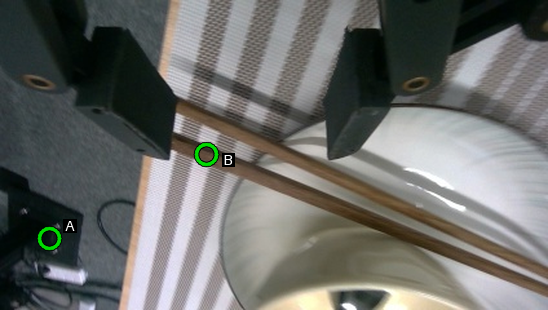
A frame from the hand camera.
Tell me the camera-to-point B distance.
5.1 inches
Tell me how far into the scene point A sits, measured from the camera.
45.1 inches
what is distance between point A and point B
55.0 inches
